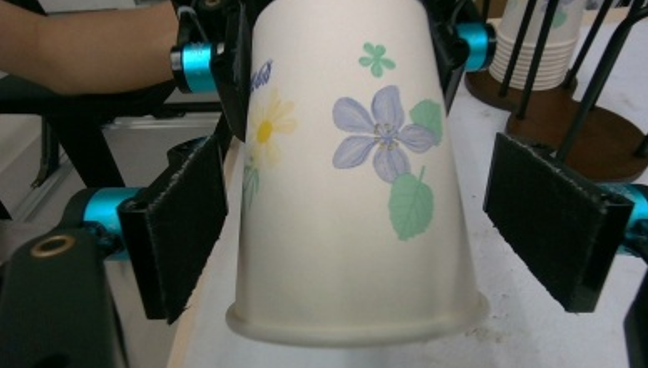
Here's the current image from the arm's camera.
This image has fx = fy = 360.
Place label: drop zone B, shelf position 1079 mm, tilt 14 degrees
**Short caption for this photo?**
Upside-down floral paper cup between gripper jaws

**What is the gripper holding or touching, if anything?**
A floral paper cup, at its upper part

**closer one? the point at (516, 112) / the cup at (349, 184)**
The cup at (349, 184).

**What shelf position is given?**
1079 mm

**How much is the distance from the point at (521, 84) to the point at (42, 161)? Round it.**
About 1.79 m.

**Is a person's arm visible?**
Yes, at the upper left

